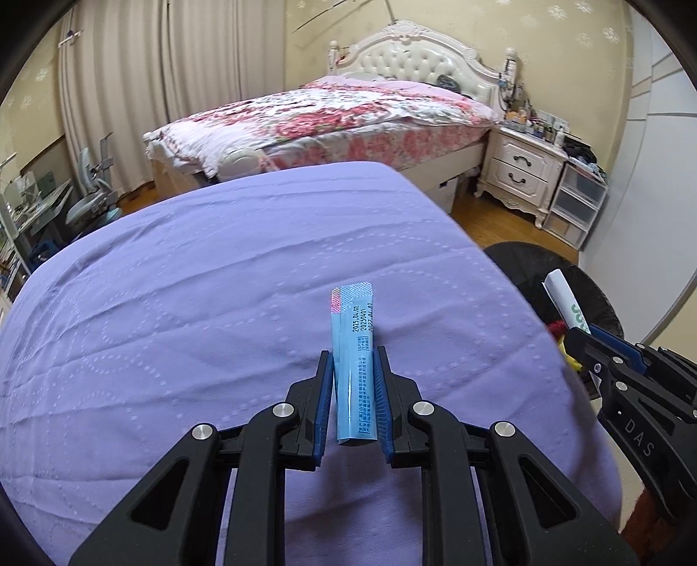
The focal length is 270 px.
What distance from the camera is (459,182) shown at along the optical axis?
1451mm

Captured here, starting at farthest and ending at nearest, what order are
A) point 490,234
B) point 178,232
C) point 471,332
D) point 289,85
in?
1. point 289,85
2. point 490,234
3. point 178,232
4. point 471,332

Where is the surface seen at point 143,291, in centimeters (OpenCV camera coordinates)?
(-19.0, -0.1, 18.9)

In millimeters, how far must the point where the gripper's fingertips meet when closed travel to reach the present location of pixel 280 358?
47

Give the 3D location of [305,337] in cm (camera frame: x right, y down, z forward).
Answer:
(-2.9, 2.8, 16.1)

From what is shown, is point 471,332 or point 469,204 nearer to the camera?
point 471,332

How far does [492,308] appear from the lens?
17.5 centimetres

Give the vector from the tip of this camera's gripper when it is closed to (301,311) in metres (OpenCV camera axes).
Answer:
(-0.033, -0.023, 0.045)

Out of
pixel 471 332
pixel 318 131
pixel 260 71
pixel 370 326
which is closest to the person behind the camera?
pixel 370 326

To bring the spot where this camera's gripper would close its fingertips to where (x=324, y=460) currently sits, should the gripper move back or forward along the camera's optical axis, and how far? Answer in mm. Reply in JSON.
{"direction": "back", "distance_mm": 19}

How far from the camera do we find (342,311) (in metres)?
0.136

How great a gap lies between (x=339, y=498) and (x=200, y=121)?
1282 millimetres

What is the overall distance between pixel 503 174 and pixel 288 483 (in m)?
1.879

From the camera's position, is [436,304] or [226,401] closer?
[226,401]

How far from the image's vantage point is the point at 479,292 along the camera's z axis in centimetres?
18.5

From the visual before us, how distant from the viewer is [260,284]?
0.634ft

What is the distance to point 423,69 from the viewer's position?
1.564 m

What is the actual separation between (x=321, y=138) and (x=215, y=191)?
0.395m

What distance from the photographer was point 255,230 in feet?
0.799

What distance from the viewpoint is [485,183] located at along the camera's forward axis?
1557 mm

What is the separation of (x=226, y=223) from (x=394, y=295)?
0.193m

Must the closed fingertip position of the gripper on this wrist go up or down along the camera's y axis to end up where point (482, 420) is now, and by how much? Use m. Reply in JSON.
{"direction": "down", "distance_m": 0.035}

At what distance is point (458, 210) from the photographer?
1.521m

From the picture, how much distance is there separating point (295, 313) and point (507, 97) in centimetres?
215.7

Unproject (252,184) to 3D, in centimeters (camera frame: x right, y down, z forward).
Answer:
(-13.3, -14.4, 32.0)

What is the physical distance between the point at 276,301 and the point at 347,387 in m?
0.099
